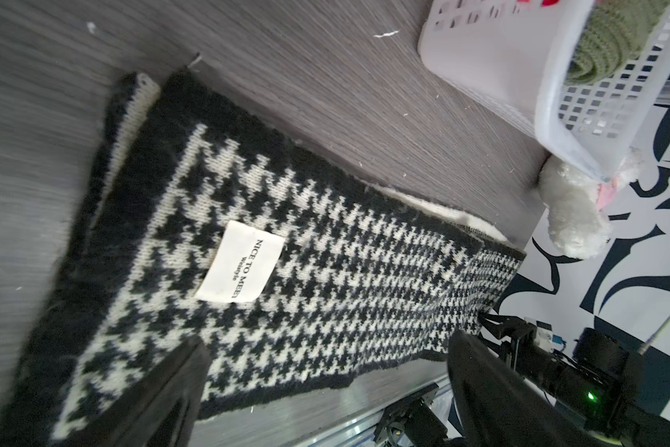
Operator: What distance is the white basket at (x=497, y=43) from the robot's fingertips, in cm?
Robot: 16.4 cm
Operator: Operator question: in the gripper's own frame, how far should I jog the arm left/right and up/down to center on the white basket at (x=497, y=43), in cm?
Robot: right: 9.2 cm, up: 9.5 cm
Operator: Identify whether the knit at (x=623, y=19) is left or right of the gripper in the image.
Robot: right
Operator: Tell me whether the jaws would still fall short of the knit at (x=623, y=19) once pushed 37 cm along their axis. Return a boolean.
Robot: false
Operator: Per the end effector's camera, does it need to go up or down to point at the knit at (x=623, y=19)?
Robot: up
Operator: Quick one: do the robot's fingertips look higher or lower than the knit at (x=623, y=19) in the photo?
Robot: lower
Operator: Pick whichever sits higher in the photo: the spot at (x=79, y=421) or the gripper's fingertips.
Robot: the gripper's fingertips
